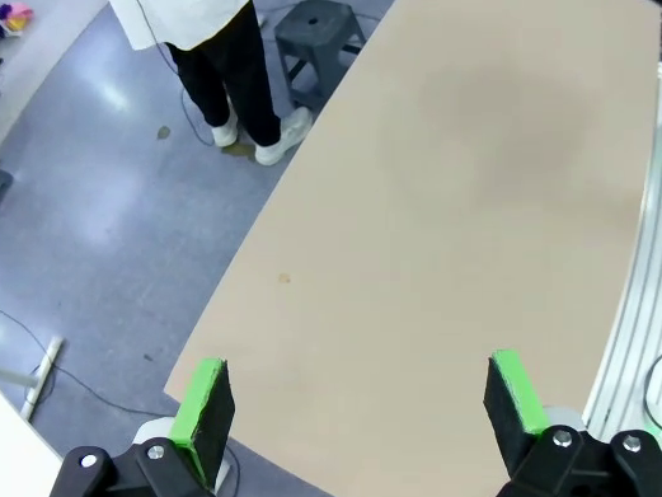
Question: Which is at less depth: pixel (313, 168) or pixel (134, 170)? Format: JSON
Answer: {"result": "pixel (313, 168)"}

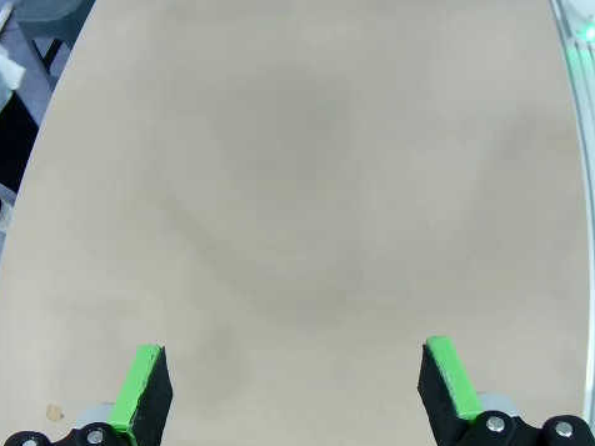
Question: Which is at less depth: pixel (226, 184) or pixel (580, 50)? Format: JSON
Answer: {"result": "pixel (226, 184)"}

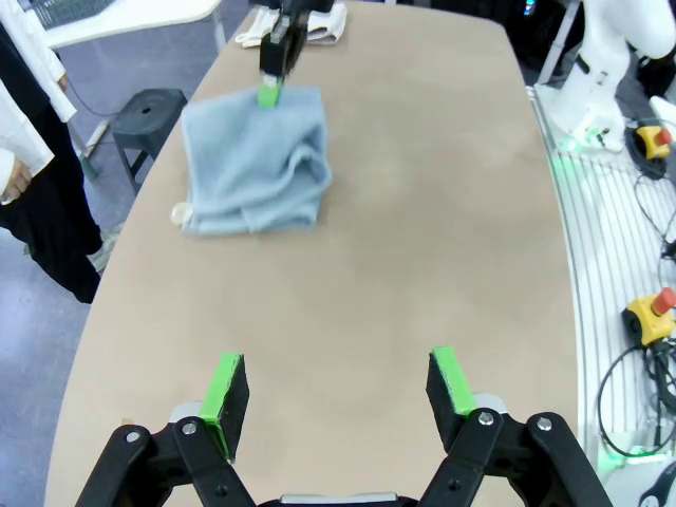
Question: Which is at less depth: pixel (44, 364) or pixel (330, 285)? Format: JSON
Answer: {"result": "pixel (330, 285)"}

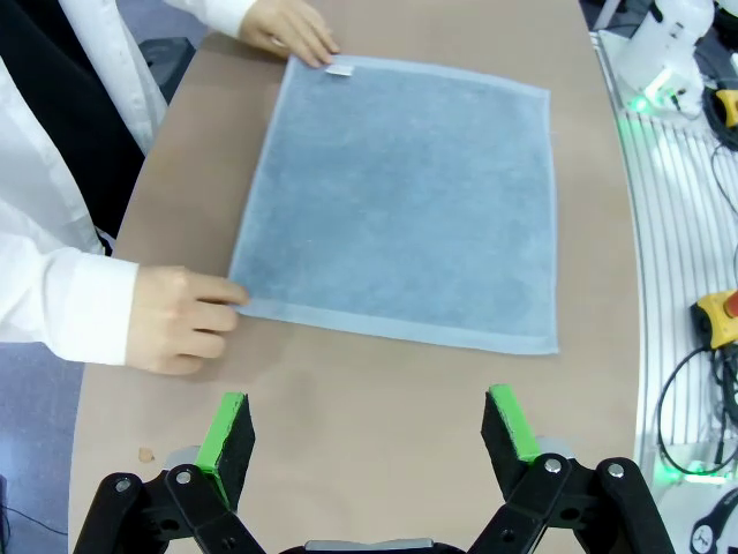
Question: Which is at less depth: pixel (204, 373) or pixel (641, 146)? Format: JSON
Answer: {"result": "pixel (204, 373)"}

